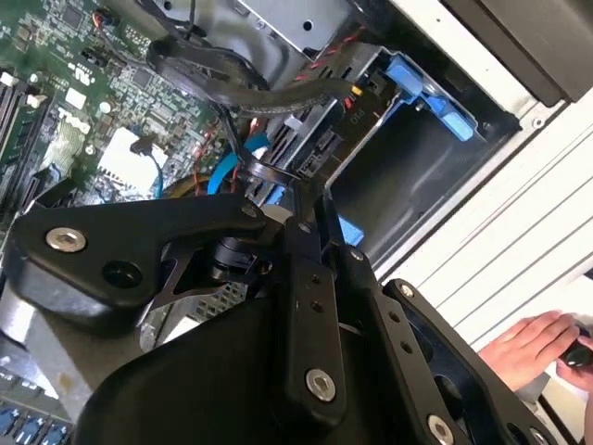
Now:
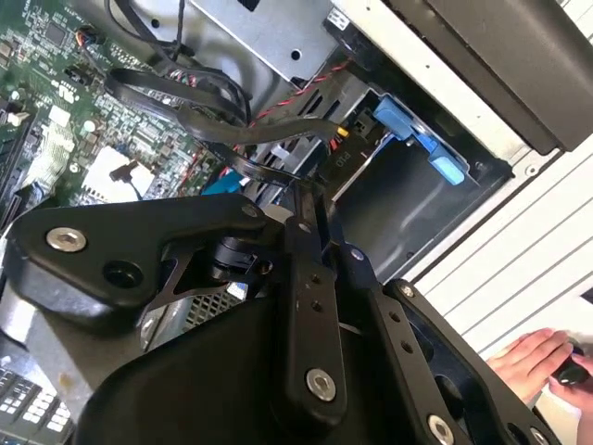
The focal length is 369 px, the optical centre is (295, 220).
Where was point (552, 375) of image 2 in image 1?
[560, 357]
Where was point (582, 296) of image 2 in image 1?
[585, 274]
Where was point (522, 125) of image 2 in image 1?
[528, 77]
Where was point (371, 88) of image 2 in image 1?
[383, 47]
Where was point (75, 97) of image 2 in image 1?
[91, 79]
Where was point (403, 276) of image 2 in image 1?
[413, 235]
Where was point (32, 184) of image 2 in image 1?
[50, 166]
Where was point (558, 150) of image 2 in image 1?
[563, 102]
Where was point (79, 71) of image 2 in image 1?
[95, 53]
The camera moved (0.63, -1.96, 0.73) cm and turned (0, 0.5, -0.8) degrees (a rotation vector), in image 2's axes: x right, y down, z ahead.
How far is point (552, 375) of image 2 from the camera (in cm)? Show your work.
Same point in image 1: (560, 357)
Lens distortion: small
Corrected for the turn = (560, 357) rotated by (0, -0.5, 0.8) degrees = (553, 360)
Parallax in y = 360 − 375 = -15 px
Pixels from centre = 360 − 220 = 140 px
Depth = (focal length × move down − pixels from centre × move ahead) / parallax = (369 × (-1.96) − 140 × 0.73) / (-15) = (-723.24 − 102.2) / (-15) = -825.44 / (-15) = 55.0 cm
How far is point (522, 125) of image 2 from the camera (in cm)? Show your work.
Same point in image 1: (528, 77)
Lens distortion: small
Corrected for the turn = (528, 77) rotated by (0, -0.5, 0.8) degrees = (525, 81)
Parallax in y = 81 − 125 = -44 px
Pixels from centre = 81 − 220 = -139 px
Depth = (focal length × move down − pixels from centre × move ahead) / parallax = (369 × (-1.96) − (-139) × 0.73) / (-44) = (-723.24 − (-101.47)) / (-44) = -621.77 / (-44) = 14.1 cm
